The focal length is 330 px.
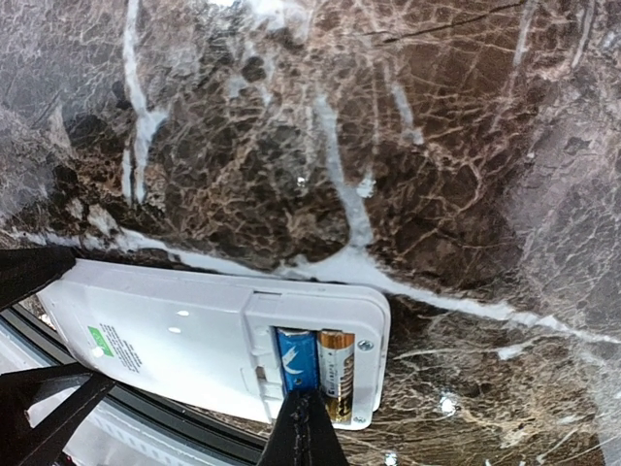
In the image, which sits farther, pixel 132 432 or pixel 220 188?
pixel 132 432

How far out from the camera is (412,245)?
77mm

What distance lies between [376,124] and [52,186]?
11.3 cm

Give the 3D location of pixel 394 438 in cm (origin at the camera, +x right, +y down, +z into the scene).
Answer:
(3.9, 8.7, 11.9)

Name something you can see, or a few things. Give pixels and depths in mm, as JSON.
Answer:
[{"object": "blue battery", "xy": [296, 358], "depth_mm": 84}]

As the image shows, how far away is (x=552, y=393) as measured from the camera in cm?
9.0

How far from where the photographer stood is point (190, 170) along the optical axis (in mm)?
82

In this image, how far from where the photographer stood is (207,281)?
3.48 inches

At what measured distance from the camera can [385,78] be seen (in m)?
0.061

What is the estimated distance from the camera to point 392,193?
2.86 inches

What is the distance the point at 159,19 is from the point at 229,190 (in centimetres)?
4.8

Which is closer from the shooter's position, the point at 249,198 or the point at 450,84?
the point at 450,84

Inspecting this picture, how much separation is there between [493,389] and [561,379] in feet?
0.090

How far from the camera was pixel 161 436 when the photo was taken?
0.578ft

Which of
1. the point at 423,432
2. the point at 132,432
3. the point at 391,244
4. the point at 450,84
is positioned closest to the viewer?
the point at 450,84

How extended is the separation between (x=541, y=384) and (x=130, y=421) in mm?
233

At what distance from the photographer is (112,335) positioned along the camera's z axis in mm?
100

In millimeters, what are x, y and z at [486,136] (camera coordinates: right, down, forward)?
(39, -21, 61)
